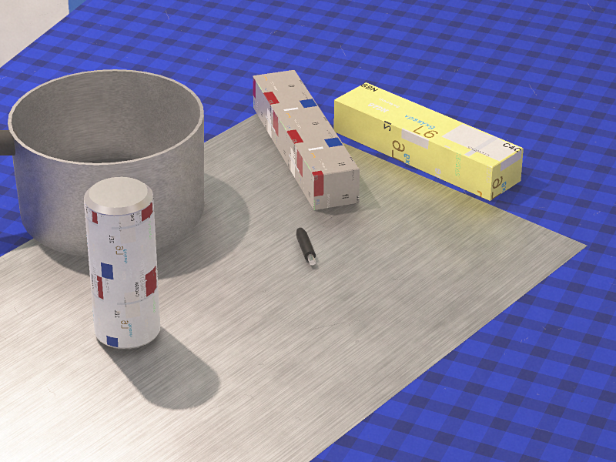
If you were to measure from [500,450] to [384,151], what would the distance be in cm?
43.5

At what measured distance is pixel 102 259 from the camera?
1335mm

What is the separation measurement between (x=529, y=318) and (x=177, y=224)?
1.040 ft

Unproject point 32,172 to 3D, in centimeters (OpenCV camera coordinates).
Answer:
(-23.4, -4.9, 147.0)

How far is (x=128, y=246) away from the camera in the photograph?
132.5 centimetres

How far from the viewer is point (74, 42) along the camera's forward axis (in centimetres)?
183.5

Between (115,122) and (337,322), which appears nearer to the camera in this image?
(337,322)

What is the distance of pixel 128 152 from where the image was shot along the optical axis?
1.621m

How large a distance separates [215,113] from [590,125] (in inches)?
14.46

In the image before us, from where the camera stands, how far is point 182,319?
1.417 m

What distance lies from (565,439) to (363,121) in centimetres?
45.8

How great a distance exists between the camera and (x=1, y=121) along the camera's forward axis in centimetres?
169.3

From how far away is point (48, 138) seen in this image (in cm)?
158.2

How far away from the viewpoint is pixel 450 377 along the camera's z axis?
135.4 centimetres

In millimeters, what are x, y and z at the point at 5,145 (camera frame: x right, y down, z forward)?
(-258, -73, 1478)

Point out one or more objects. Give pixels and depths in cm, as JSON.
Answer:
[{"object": "can", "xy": [122, 262], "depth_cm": 133.2}, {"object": "box", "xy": [429, 141], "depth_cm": 159.2}]
